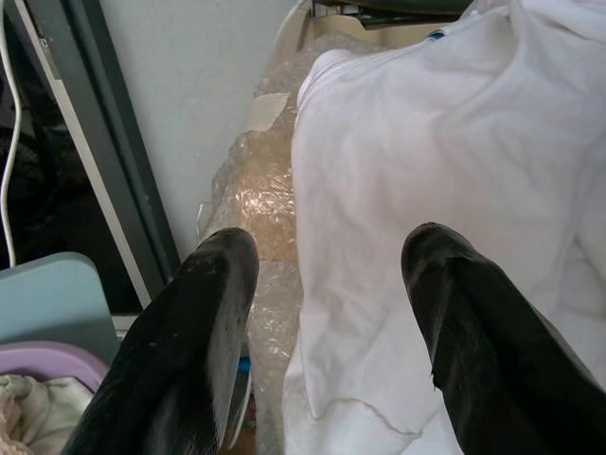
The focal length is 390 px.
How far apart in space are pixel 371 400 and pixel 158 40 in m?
0.671

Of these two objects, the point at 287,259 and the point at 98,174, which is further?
the point at 98,174

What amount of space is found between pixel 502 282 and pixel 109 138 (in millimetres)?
732

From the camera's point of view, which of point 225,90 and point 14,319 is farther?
point 225,90

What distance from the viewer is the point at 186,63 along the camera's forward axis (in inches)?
25.87

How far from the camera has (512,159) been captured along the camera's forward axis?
0.485ft

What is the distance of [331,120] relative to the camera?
6.67 inches

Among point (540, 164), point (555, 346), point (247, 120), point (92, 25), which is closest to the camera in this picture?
point (555, 346)

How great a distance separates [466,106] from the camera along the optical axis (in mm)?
151

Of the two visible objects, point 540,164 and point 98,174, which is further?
point 98,174

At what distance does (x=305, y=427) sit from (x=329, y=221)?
8.7 cm

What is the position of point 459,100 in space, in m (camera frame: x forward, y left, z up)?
(0.150, -0.059, 0.049)

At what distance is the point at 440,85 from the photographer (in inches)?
5.96

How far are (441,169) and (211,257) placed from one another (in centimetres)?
10.8

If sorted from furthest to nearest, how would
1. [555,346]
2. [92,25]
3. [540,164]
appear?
[92,25] → [540,164] → [555,346]

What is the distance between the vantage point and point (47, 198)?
2.762ft

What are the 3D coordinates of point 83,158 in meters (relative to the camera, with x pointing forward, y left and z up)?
(0.694, 0.405, 0.122)

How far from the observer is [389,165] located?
0.161 metres

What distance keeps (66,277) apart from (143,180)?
1.192 ft

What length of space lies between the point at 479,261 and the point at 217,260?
0.053 metres

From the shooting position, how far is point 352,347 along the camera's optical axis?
156mm

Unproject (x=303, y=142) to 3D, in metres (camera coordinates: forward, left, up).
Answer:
(0.169, 0.002, 0.037)

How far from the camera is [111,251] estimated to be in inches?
35.30
